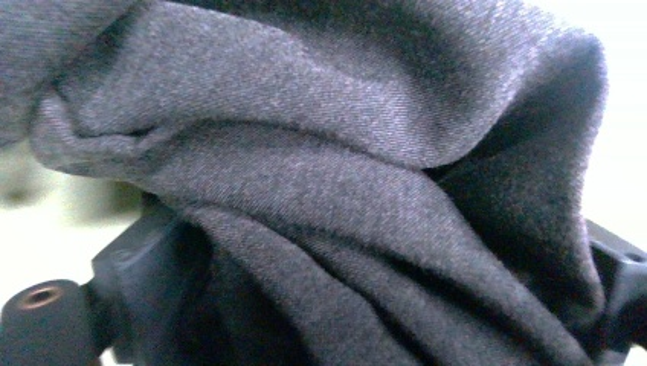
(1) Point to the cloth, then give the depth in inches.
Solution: (305, 153), 2.6 inches
